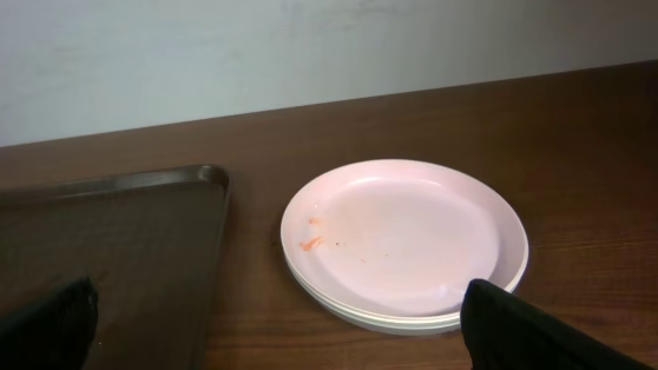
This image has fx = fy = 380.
I need to know whether the black tray seen at <124, 230> is less than 20 centimetres from the hand's fingertips. Format: JSON
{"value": false}
I need to know whether the white plate seen at <400, 229> is less than 60 centimetres from the hand's fingertips. Format: JSON
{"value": true}
